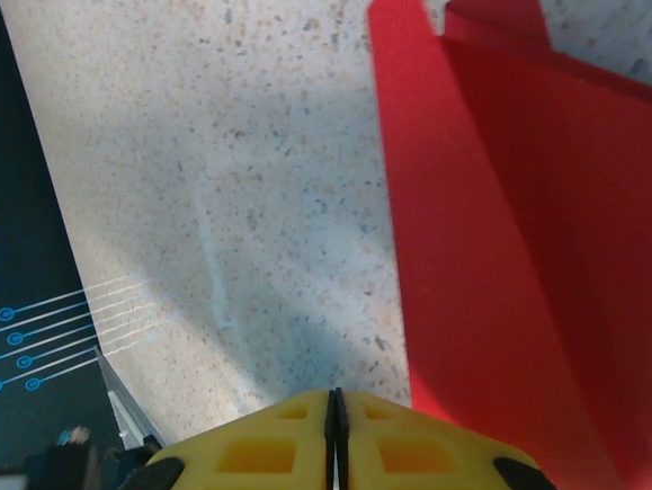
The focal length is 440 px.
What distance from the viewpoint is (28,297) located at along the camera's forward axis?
572 mm

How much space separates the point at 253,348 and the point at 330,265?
0.280 ft

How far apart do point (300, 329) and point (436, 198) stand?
0.088 m

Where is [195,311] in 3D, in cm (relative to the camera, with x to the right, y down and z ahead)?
(-7.6, 3.9, 25.7)

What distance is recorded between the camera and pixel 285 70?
13.3 centimetres

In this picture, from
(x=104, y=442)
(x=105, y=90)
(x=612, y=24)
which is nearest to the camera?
(x=612, y=24)

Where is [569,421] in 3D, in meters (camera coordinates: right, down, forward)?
(0.051, 0.037, 0.090)

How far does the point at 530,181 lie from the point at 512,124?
0.038ft

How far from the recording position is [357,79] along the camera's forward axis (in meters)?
0.112

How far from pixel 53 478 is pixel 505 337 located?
9.6 centimetres

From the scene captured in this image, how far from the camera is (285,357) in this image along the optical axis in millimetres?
186

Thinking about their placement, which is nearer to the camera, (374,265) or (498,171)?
(498,171)

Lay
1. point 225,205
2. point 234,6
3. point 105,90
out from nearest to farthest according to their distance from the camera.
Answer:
point 234,6 → point 225,205 → point 105,90

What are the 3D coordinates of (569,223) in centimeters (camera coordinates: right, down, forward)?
(4.5, -0.4, 8.0)

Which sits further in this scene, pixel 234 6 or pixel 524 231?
pixel 234 6

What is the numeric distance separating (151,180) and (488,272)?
0.691ft

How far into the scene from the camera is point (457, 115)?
0.304ft

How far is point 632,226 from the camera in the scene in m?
0.072

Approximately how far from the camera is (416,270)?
114 mm

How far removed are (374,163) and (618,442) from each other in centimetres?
8.0

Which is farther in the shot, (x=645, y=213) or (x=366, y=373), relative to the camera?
(x=366, y=373)

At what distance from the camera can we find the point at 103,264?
428 millimetres

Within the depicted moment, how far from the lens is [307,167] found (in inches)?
5.43
